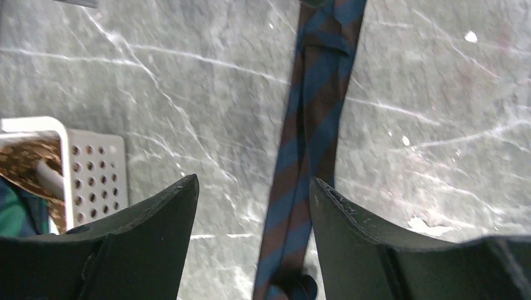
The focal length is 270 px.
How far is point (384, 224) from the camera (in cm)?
8.6
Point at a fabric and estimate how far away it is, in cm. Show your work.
Position in the image: (329, 23)
Endpoints: (280, 144), (335, 154)
Size in the image = √((335 - 280)² + (154 - 144)²) = 56 px
Real size ≈ 5.4 cm
Distance = focal length × real size / size in the image = 270 × 5.4 / 56 = 26.0 cm
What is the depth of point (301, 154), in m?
0.267
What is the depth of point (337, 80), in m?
0.254
